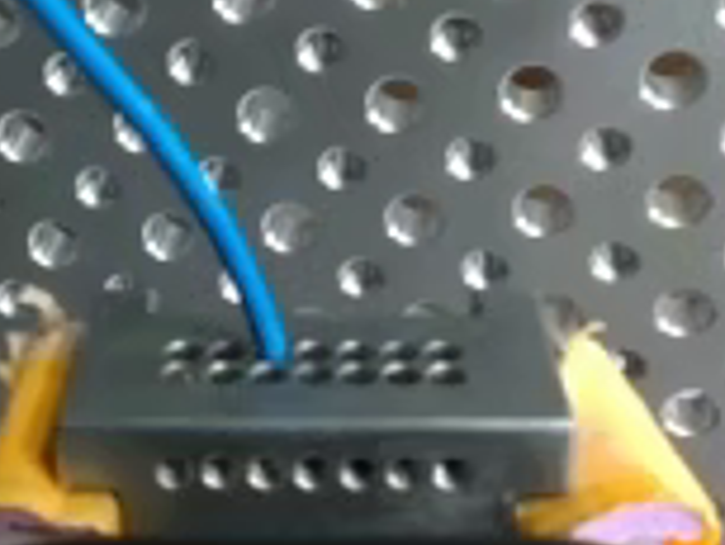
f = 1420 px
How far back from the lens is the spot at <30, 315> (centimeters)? Approximately 24.3 cm.
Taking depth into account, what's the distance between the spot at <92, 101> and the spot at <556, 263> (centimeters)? Approximately 7.7 cm.
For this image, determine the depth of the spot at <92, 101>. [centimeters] Approximately 21.9 cm.
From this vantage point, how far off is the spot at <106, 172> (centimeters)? Approximately 23.0 cm.
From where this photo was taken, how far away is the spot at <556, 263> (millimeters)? Approximately 227 mm.
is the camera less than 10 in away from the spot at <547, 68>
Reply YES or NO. YES.
